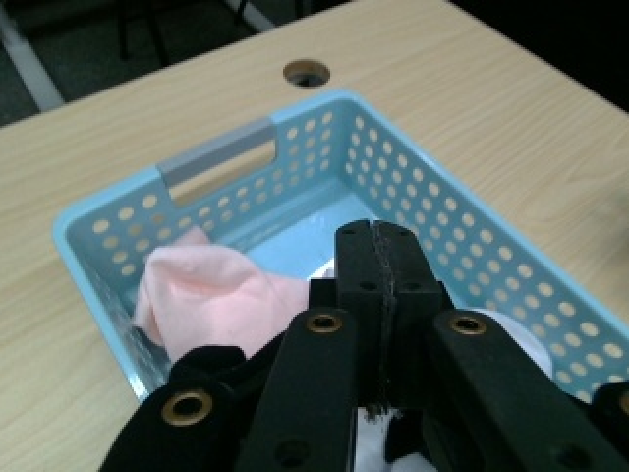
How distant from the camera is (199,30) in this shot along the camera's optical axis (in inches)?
60.10

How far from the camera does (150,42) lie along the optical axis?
148.3 cm

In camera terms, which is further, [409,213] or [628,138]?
[628,138]

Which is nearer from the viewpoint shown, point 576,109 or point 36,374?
point 36,374

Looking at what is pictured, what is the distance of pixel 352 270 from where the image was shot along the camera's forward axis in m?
0.090

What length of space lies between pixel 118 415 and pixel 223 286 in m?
0.097

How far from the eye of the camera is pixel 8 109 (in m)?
1.283

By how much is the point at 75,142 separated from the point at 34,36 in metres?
1.441

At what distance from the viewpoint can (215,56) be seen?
45.5 cm

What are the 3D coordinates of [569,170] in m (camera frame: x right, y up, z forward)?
(0.244, 0.063, 0.395)

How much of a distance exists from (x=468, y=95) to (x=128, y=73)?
1.262 metres

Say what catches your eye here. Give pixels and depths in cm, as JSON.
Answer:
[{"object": "pink sock", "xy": [215, 295], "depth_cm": 28.8}]

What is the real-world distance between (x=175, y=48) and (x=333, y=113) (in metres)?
1.366

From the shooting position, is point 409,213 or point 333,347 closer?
point 333,347

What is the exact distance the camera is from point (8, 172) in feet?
1.163

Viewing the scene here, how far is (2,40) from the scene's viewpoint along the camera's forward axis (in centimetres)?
139.3

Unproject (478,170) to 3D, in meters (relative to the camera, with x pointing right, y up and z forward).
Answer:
(0.152, 0.061, 0.387)

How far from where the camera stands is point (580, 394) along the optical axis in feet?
0.819
